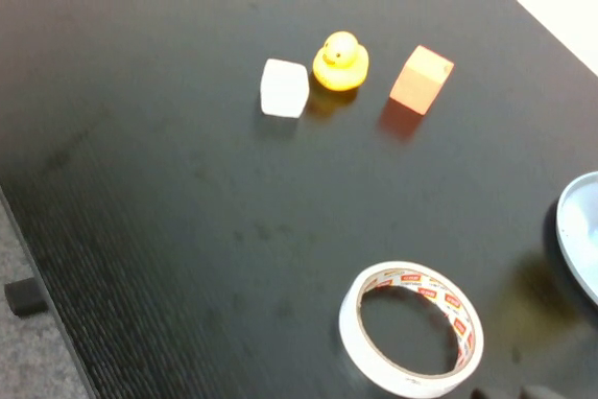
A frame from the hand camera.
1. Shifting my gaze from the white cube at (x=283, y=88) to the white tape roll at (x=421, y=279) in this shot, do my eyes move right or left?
right
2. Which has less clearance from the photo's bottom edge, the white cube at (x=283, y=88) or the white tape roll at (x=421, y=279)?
the white tape roll
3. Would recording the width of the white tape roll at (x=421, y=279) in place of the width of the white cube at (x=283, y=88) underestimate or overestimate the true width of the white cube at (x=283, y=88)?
overestimate
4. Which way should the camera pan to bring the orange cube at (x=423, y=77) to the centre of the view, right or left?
right
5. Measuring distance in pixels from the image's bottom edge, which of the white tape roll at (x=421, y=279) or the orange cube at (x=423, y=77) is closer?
the white tape roll
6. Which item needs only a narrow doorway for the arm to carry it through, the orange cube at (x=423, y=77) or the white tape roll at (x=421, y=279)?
the orange cube
